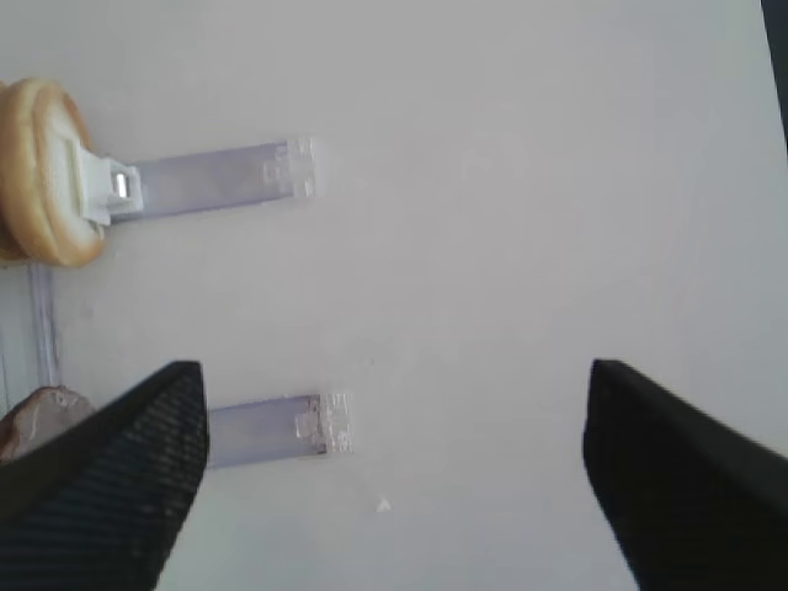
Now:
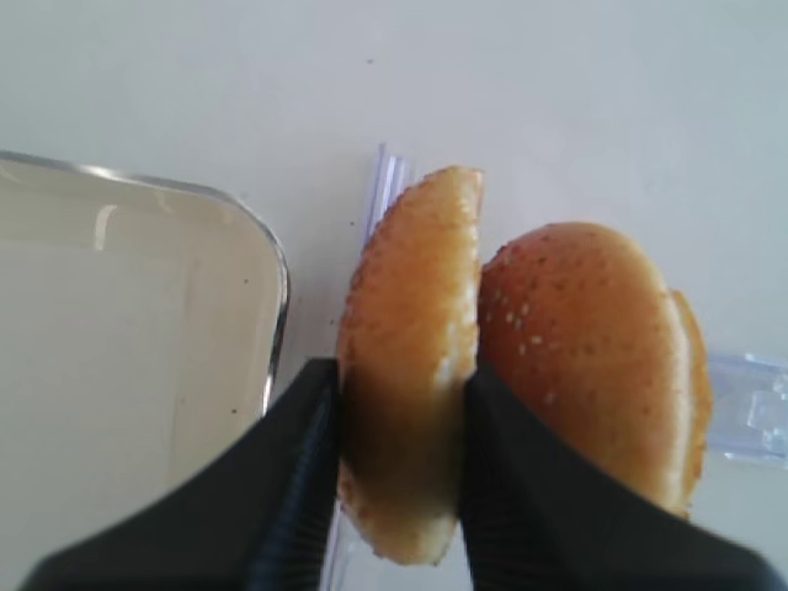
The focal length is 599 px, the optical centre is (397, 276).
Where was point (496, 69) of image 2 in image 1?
[57, 40]
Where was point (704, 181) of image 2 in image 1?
[190, 58]
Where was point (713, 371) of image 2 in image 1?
[235, 160]
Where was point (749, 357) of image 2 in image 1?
[253, 146]
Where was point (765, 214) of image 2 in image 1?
[232, 64]
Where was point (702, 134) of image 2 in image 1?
[180, 34]
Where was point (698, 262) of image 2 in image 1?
[204, 103]
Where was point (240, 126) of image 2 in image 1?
out of view
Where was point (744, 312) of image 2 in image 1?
[240, 121]
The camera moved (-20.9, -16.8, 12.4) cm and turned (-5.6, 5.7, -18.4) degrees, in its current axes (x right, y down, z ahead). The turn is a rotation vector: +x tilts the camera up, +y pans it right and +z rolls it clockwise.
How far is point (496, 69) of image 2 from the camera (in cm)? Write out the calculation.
Same point in image 1: (57, 40)
Lens distortion: small
Corrected for the turn = (57, 40) rotated by (5.6, -5.7, 18.4) degrees = (68, -165)
Disparity in x = 68 − 496 = -428 px
Pixels from centre = 68 − 397 = -329 px
Depth = (focal length × move right − pixels from centre × move ahead) / disparity = (599 × (-20.9) − (-329) × 12.4) / (-428) = (-12519.1 − (-4079.6)) / (-428) = -8439.5 / (-428) = 19.7 cm
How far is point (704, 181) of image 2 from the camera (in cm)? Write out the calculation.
Same point in image 1: (190, 58)
Lens distortion: small
Corrected for the turn = (190, 58) rotated by (5.6, -5.7, 18.4) degrees = (207, -89)
Disparity in x = 207 − 704 = -497 px
Pixels from centre = 207 − 397 = -190 px
Depth = (focal length × move right − pixels from centre × move ahead) / disparity = (599 × (-20.9) − (-190) × 12.4) / (-497) = (-12519.1 − (-2356)) / (-497) = -10163.1 / (-497) = 20.4 cm
